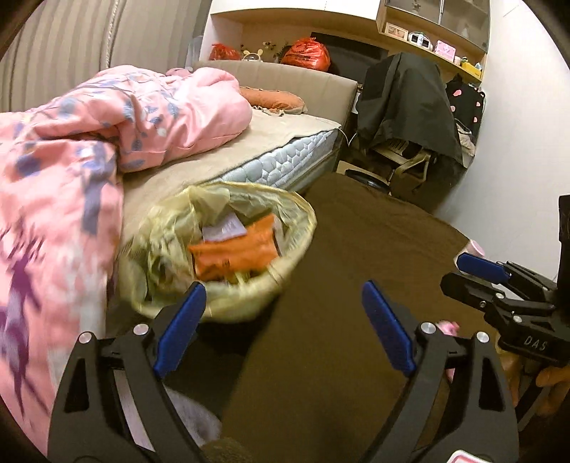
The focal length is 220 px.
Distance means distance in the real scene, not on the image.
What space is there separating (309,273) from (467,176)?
5.004 ft

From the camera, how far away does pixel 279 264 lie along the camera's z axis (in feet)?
0.820

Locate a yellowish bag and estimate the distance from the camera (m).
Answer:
(227, 288), 0.230 m

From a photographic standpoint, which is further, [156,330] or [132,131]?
[132,131]

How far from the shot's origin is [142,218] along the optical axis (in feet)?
0.872

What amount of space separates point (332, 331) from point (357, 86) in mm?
1461

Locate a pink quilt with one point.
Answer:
(89, 160)

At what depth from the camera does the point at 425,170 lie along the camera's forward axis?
1.060 meters

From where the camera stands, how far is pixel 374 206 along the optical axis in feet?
1.449

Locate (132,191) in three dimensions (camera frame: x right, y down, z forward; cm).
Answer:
(-24.9, -6.0, 29.9)

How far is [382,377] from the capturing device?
0.168m

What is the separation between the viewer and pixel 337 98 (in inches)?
47.92

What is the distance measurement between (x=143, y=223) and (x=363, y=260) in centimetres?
31.6

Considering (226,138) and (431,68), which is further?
(431,68)

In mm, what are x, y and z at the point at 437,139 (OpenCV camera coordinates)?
(808, -460, 866)

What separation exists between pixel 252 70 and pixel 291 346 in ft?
5.809

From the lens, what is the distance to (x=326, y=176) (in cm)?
48.6

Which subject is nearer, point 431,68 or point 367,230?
point 367,230

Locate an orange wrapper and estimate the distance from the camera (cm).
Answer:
[235,255], 29.0 cm

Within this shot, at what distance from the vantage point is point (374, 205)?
445 millimetres
